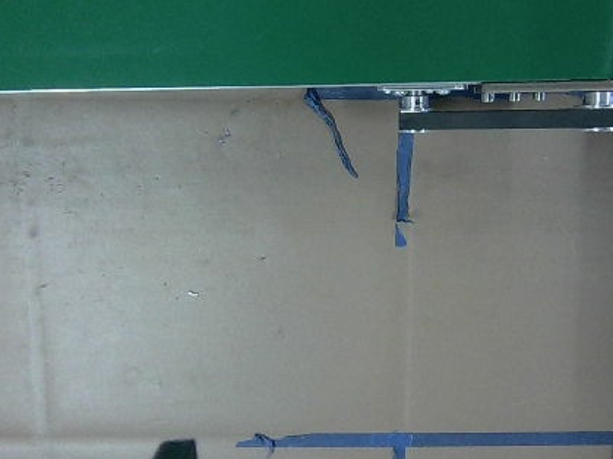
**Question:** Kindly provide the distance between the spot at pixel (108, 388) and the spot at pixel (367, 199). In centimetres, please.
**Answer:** About 22.0 cm

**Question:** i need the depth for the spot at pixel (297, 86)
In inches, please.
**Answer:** About 14.4 in

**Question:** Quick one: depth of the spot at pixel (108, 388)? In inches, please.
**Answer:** About 18.9 in

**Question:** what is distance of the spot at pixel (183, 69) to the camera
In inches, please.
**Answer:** About 14.5 in

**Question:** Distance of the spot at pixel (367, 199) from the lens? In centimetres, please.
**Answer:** About 44.7 cm

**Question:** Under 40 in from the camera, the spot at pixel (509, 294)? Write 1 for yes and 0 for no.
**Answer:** 1

